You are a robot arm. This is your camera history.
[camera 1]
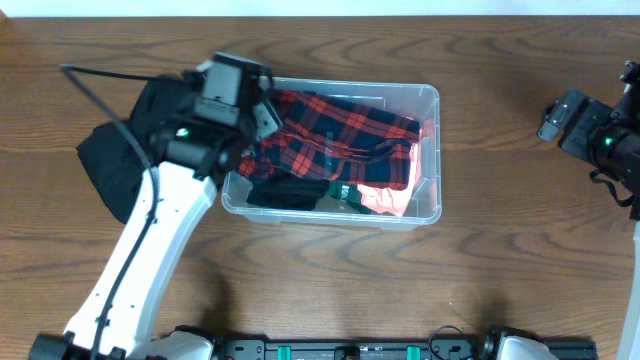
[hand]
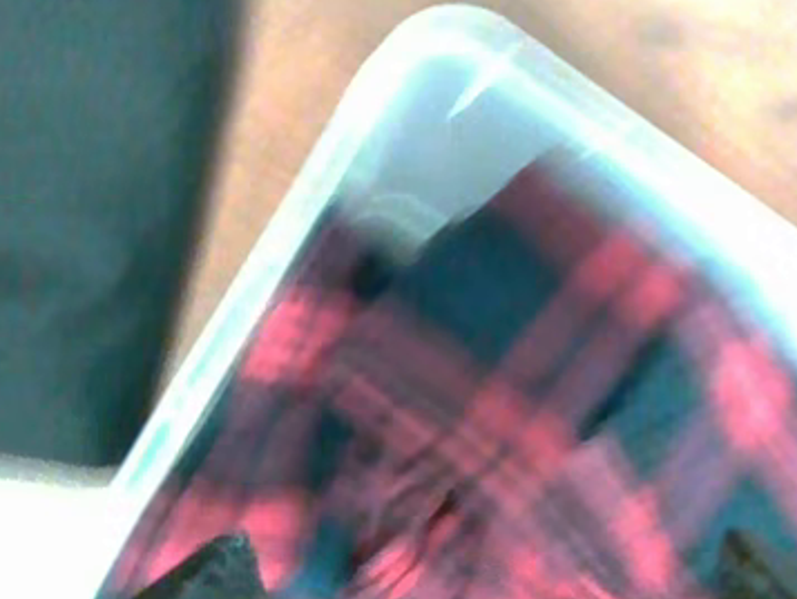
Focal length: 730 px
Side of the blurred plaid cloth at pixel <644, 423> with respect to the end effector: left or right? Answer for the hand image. Right
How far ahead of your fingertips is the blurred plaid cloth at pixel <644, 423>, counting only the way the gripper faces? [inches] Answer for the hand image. 4.4 inches
